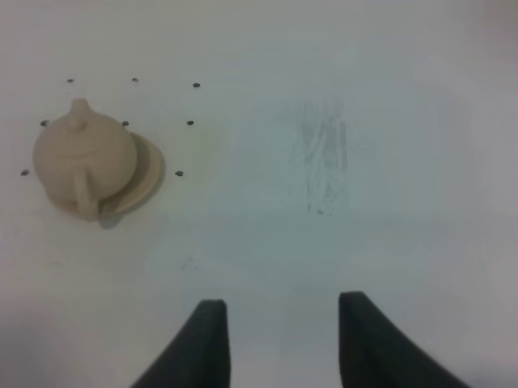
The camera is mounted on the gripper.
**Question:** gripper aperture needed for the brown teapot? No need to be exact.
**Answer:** ~80 millimetres

